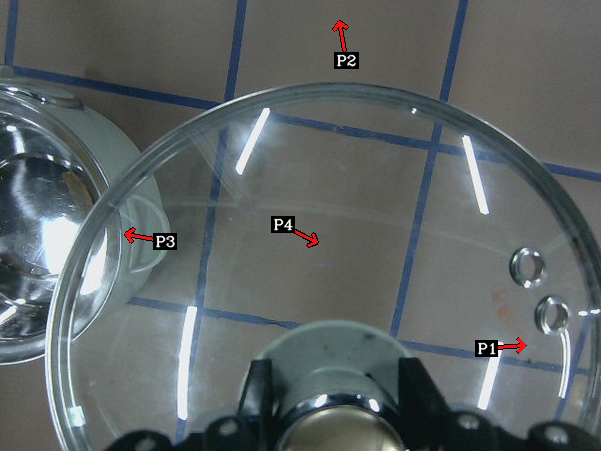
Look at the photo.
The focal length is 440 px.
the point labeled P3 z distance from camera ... 15 inches
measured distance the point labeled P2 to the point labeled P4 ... 10 inches
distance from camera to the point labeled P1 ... 19 inches
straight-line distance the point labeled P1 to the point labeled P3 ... 17 inches
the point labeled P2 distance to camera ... 19 inches
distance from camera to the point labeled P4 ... 20 inches
